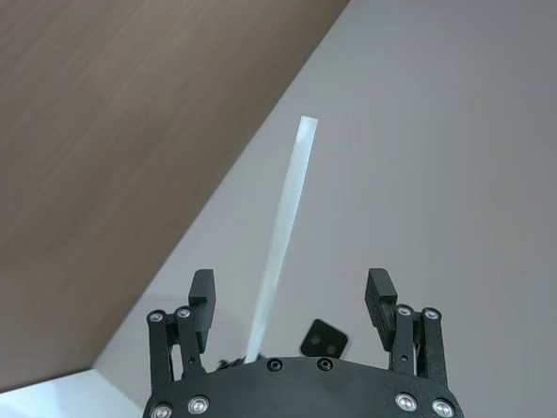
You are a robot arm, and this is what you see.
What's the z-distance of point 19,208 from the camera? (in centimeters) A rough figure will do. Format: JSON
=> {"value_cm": 41}
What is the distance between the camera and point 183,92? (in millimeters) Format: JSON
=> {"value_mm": 560}
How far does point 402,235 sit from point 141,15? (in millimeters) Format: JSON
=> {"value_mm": 584}
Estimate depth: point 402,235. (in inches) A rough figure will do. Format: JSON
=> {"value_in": 29}
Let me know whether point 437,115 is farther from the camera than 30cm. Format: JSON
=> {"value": true}
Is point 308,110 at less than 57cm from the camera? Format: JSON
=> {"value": false}
